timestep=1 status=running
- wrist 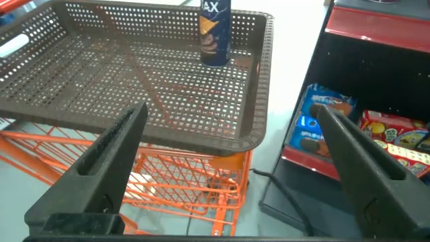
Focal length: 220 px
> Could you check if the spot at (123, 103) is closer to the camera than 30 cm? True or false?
False
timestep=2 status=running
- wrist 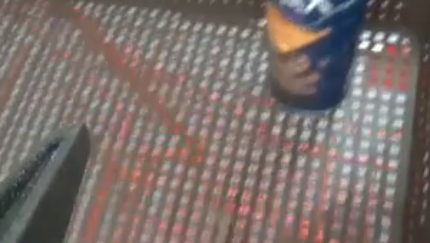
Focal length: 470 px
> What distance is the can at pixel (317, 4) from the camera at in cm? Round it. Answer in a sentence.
The distance between the lens and the can at pixel (317, 4) is 26 cm.
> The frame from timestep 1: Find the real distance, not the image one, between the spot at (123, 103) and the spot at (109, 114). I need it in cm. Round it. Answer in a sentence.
The straight-line distance between the spot at (123, 103) and the spot at (109, 114) is 3 cm.
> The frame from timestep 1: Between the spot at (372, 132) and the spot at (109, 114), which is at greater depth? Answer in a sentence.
Of the spot at (372, 132) and the spot at (109, 114), the one sitting further away is the spot at (372, 132).
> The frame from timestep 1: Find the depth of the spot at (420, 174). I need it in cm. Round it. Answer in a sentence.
In camera coordinates, the spot at (420, 174) has a depth of 54 cm.
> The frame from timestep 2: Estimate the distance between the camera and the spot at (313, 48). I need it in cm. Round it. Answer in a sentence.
Along the camera's viewing axis, the spot at (313, 48) is 29 cm out.
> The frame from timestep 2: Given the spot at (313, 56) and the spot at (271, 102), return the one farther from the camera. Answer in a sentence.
Of the spot at (313, 56) and the spot at (271, 102), the one with the larger depth is the spot at (271, 102).
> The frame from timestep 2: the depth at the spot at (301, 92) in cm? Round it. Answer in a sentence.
The spot at (301, 92) lies at roughly 33 cm from the camera.
